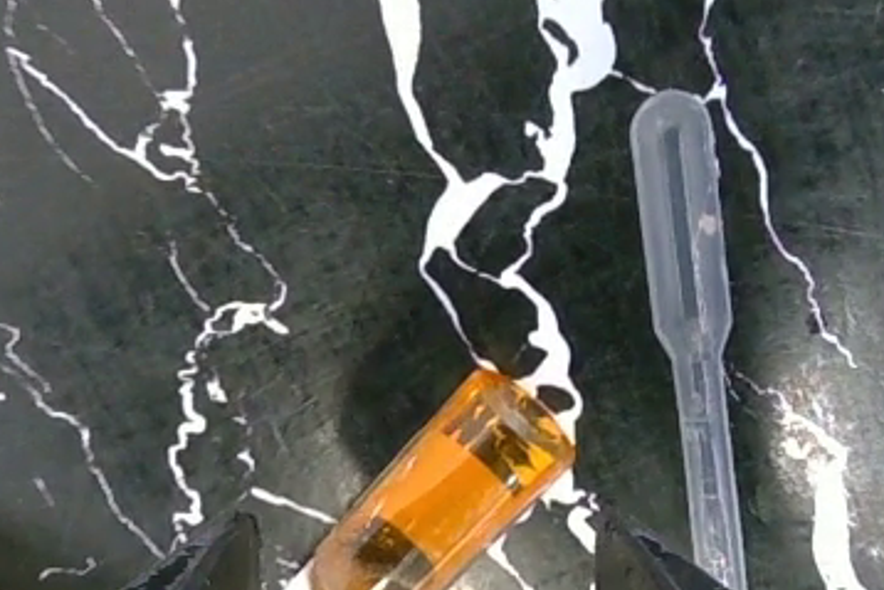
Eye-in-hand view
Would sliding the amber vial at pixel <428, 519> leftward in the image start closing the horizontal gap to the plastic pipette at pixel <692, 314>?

No.

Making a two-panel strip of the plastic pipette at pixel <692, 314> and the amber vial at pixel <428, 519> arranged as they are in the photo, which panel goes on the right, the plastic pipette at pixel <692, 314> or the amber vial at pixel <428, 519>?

The plastic pipette.

